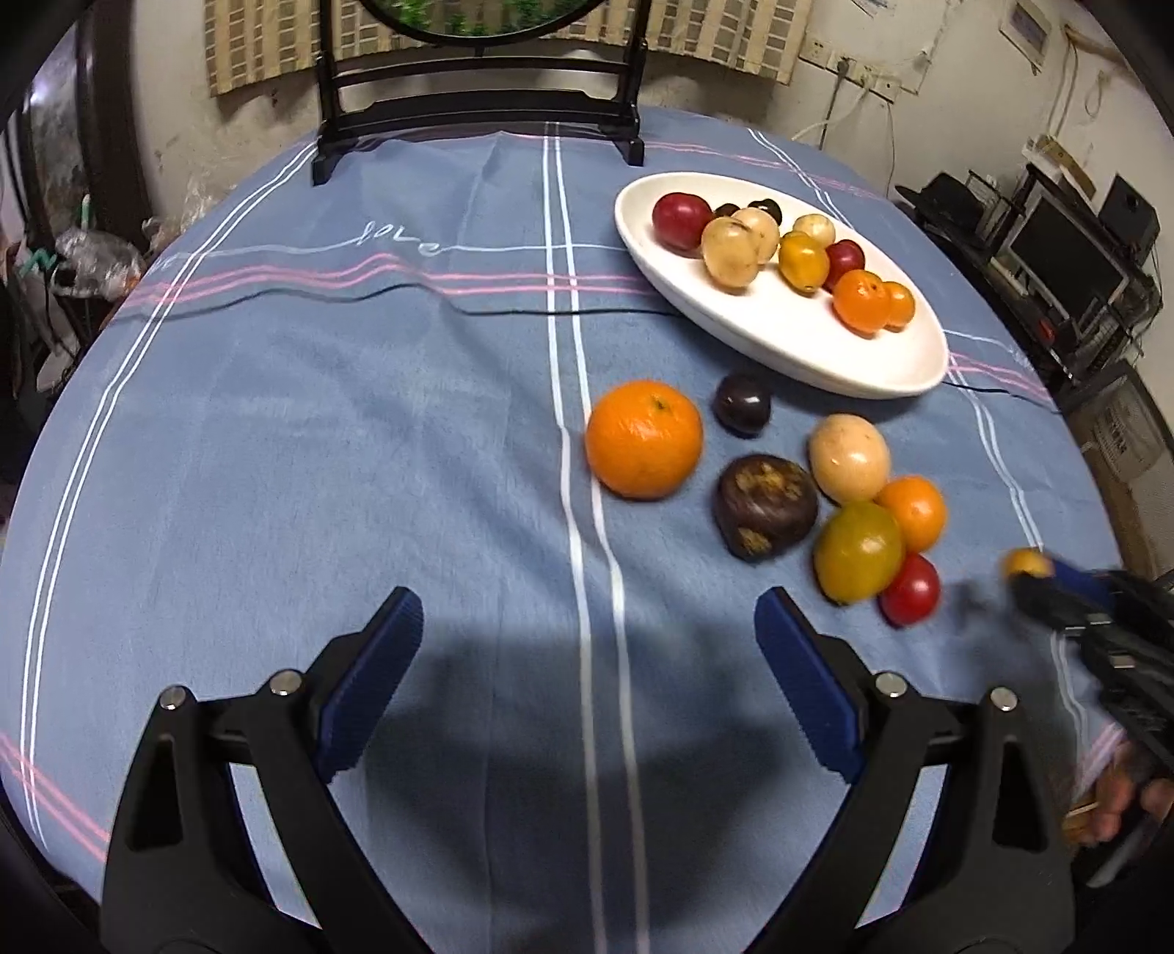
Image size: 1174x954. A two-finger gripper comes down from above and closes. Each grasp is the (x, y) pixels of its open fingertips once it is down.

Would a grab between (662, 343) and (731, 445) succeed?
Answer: No

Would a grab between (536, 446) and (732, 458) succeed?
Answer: Yes

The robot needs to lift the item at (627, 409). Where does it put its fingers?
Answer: [[563, 422], [718, 480]]

